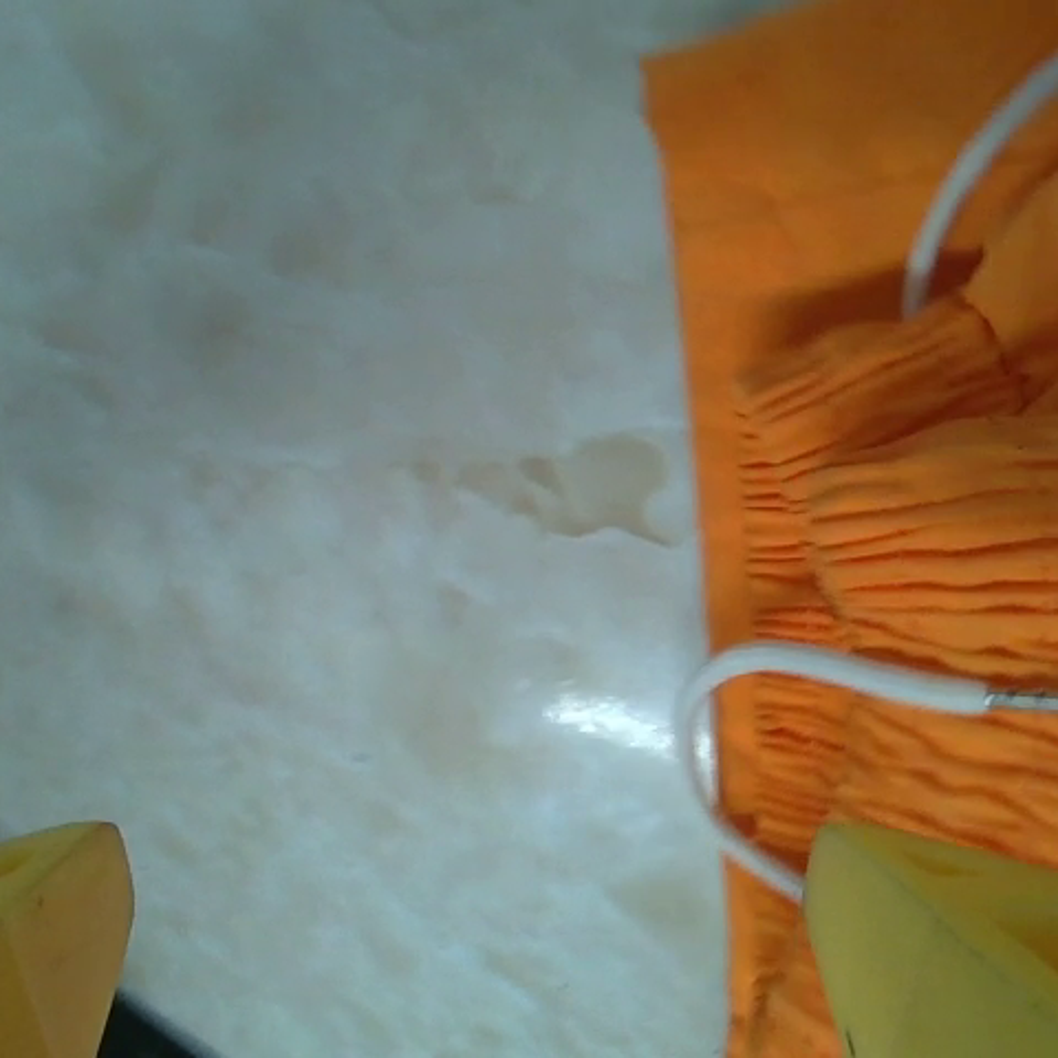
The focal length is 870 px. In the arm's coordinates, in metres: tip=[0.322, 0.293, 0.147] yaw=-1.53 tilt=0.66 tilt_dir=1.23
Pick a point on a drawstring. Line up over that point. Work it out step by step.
Drawstring: at (818, 673)
Where the gripper would land: (779, 609)
Offset right in the image ≈ 0.014 m
Offset up in the image ≈ -0.005 m
Image right, in the arm's axes = (cos(yaw), sin(yaw)) = (cos(-1.53), sin(-1.53)) = (0.041, -0.999)
Image up, in the arm's axes = (-sin(yaw), cos(yaw)) = (0.999, 0.041)
Move = offset right × image right + offset up × image up = 0.014 × (0.041, -0.999) + (-0.005) × (0.999, 0.041) = (-0.004, -0.014) m
Target = tip + move = (0.322, 0.293) + (-0.004, -0.014) = (0.318, 0.279) m
Distance to move = √((-0.004)² + (-0.014)²) = 0.015 m
Lined up before moving (within 0.02 m)? 0.015 < 0.02, so yes
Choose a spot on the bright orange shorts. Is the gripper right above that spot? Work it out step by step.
Bright orange shorts: at (926, 510)
Where the gripper would land: (779, 609)
Offset right in the image ≈ 0.030 m
Offset up in the image ≈ 0.030 m
Image right, in the arm's axes = (cos(yaw), sin(yaw)) = (cos(-1.53), sin(-1.53)) = (0.041, -0.999)
Image up, in the arm's axes = (-sin(yaw), cos(yaw)) = (0.999, 0.041)
Move = offset right × image right + offset up × image up = 0.030 × (0.041, -0.999) + 0.030 × (0.999, 0.041) = (0.031, -0.029) m
Target = tip + move = (0.322, 0.293) + (0.031, -0.029) = (0.353, 0.264) m
Distance to move = √(0.031² + (-0.029)²) = 0.042 m
Lined up (within 0.02 m)? 0.042 ≥ 0.02, so no
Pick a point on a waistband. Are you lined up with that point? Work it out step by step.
Waistband: at (904, 552)
Where the gripper would land: (779, 609)
Offset right in the image ≈ 0.028 m
Offset up in the image ≈ 0.023 m
Image right, in the arm's axes = (cos(yaw), sin(yaw)) = (cos(-1.53), sin(-1.53)) = (0.041, -0.999)
Image up, in the arm's axes = (-sin(yaw), cos(yaw)) = (0.999, 0.041)
Move = offset right × image right + offset up × image up = 0.028 × (0.041, -0.999) + 0.023 × (0.999, 0.041) = (0.024, -0.027) m
Target = tip + move = (0.322, 0.293) + (0.024, -0.027) = (0.346, 0.266) m
Distance to move = √(0.024² + (-0.027)²) = 0.036 m
Lined up (within 0.02 m)? 0.036 ≥ 0.02, so no
